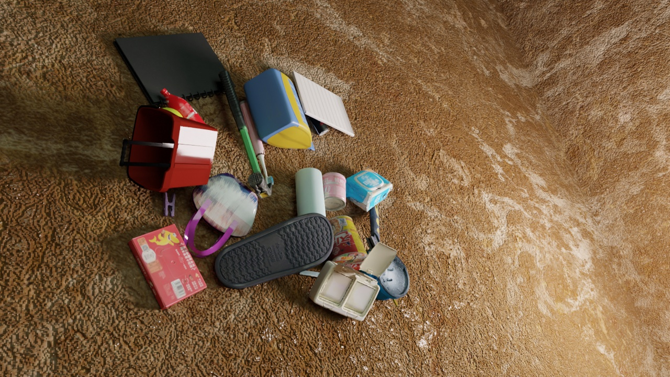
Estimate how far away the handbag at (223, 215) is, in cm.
94.1
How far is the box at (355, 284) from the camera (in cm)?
102.6
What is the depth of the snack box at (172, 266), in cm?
85.3
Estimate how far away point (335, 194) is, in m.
1.153
